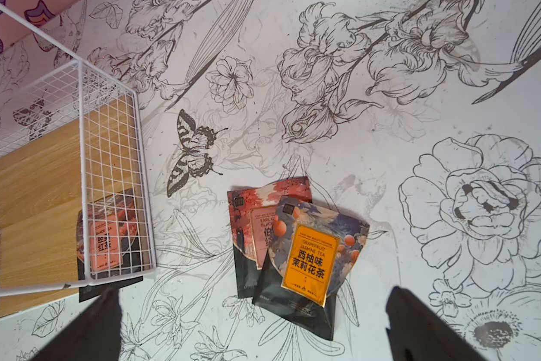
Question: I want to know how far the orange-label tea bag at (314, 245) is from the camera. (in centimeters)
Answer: About 24.4 centimeters.

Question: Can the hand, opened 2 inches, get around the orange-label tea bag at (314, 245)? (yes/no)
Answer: Yes.

